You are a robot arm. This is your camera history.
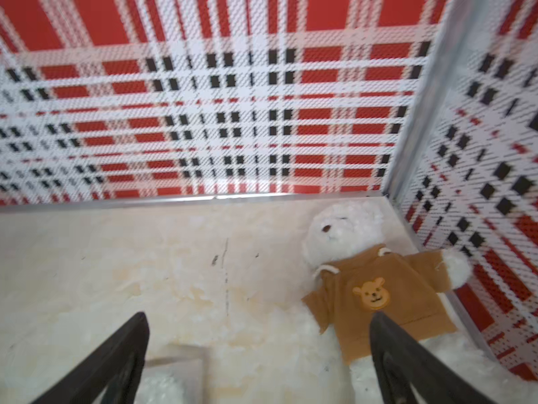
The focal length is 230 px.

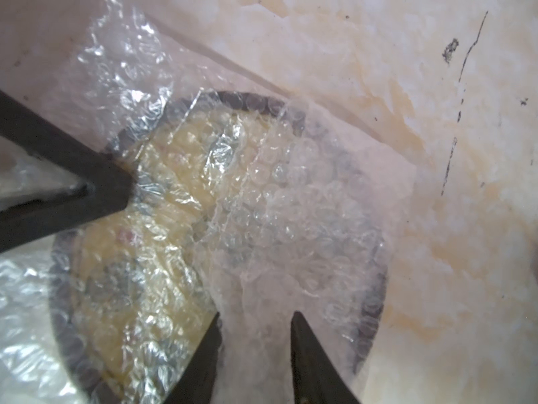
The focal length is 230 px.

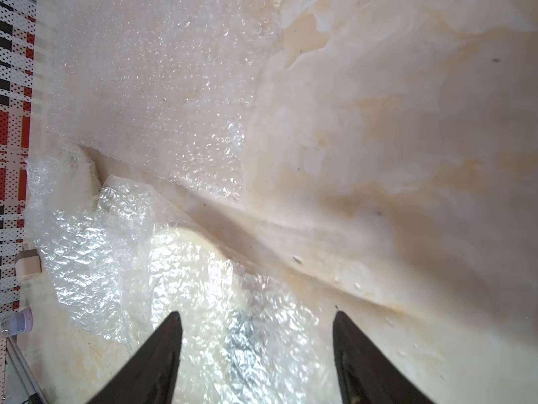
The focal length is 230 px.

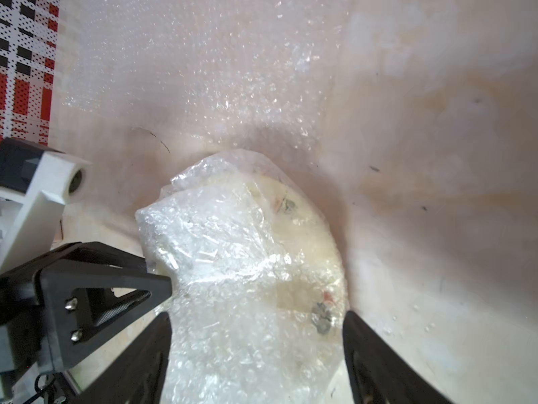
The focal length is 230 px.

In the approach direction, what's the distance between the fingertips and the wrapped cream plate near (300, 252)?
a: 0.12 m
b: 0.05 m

b

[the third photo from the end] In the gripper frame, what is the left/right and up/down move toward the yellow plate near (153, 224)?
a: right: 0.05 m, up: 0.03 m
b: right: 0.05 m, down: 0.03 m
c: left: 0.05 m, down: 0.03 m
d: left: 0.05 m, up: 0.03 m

d

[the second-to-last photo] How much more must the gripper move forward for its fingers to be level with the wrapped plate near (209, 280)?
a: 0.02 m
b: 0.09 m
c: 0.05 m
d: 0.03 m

c

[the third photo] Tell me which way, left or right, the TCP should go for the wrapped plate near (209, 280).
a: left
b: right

a

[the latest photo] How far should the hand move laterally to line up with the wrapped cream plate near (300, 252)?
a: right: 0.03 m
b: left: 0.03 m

a

